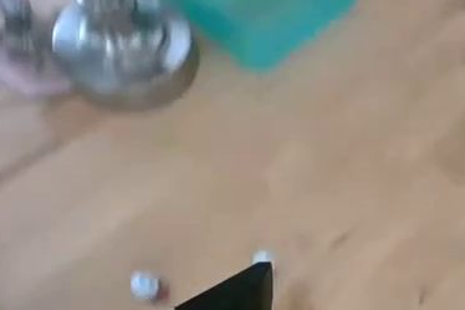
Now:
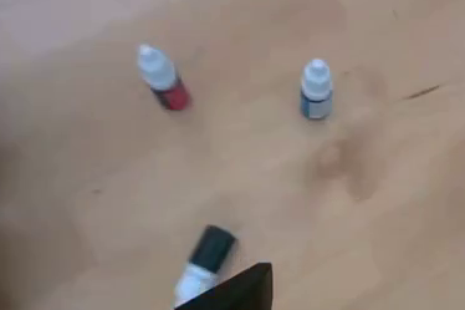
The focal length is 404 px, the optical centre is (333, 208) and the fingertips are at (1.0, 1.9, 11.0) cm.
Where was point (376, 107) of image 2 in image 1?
[309, 259]
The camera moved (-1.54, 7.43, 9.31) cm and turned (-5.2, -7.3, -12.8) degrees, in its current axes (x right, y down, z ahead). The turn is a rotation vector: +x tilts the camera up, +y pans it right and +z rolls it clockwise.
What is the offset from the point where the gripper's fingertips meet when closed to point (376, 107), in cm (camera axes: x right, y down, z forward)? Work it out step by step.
Same point in image 1: (309, 259)
Lens distortion: small
With the camera's turn undone = (309, 259) rotated by (5.2, 7.3, 12.8) degrees = (354, 221)
Shift in y = 221 - 107 = 114 px
Pixels from centre = 221 - 208 = 13 px
Depth = (focal length * move down - pixels from centre * move ahead) / shift = (404 * 7.43 - 13 * 9.31) / 114 = (3001.72 - 121.03) / 114 = 2880.69 / 114 = 25.3 cm
Right of the camera = (x - centre x) * depth / focal length = (376 - 333) * 25.3 / 404 = 2.7 cm
Down from the camera = (y - centre y) * depth / focal length = (107 - 208) * 25.3 / 404 = -6.3 cm
Offset = (right, down, depth) - fingertips = (2.7, -6.3, 25.3) - (1.0, 1.9, 11.0) = (1.7, -8.2, 14.3) cm
Between the fingers? no
